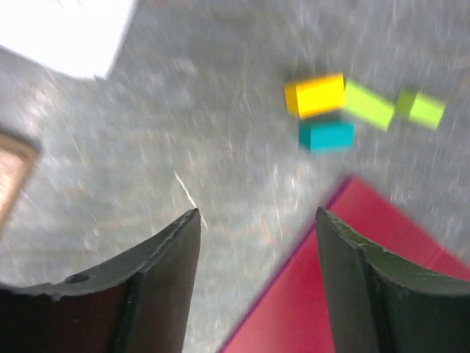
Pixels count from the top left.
* **fingers closest to the green block @ (366, 106) or the teal block @ (324, 136):** teal block
* **left/right shift for the yellow block @ (314, 95) (centimetres; count right as positive):** 5.0
* **the yellow block @ (314, 95) approach depth from the fingertips (centimetres):** 16.1
